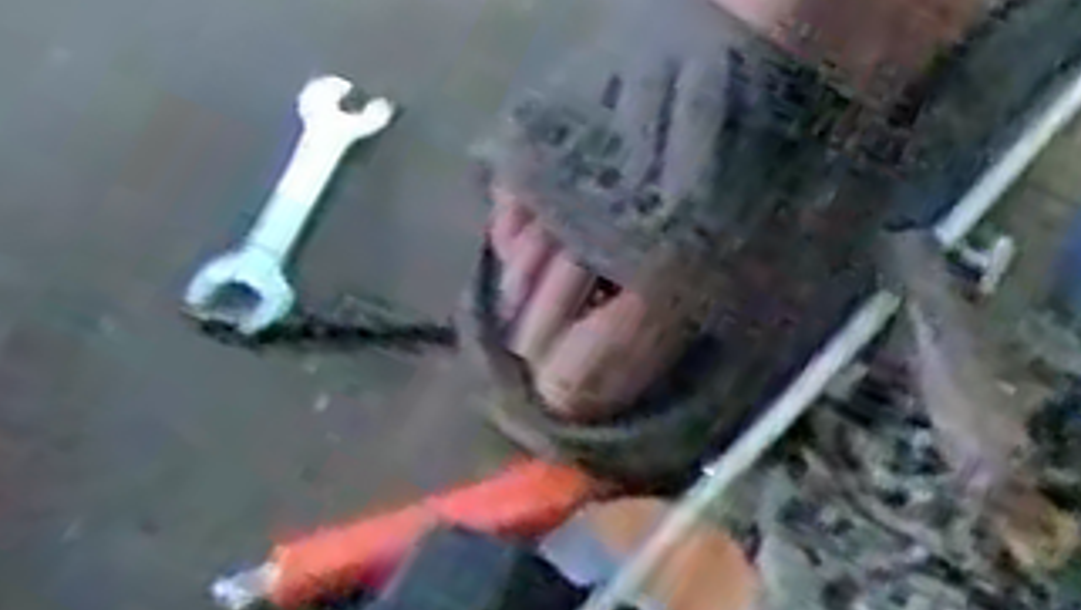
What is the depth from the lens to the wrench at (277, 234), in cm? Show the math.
Edges: (362, 91), (219, 334)
Physical span parallel to the image plane ≈ 8.8 cm
Span in the image = √((362 - 219)² + (334 - 91)²) = 282 px
Focal length ≈ 2130 px
Distance from the camera = focal length · physical span / span in the image = 2130 · 8.8 / 282 = 66.5 cm
